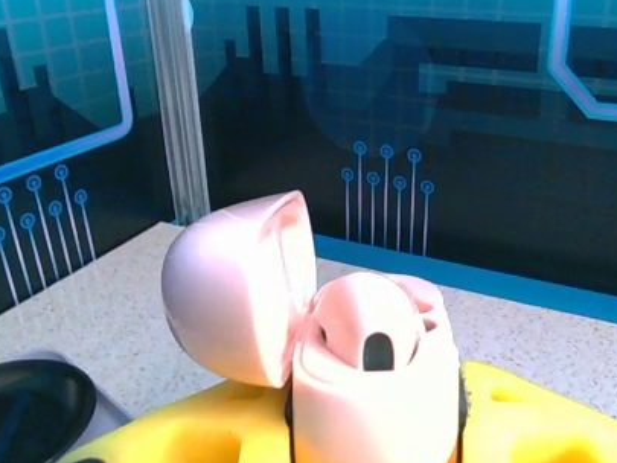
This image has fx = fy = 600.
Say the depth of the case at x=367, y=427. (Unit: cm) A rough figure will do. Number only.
6
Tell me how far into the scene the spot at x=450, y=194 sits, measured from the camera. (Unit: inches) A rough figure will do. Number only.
28
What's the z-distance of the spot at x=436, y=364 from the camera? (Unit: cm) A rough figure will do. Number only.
7
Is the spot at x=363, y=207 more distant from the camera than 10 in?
Yes
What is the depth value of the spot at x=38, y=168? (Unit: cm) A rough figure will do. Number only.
70
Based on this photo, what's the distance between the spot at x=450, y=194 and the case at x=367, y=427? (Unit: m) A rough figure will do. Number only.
0.67
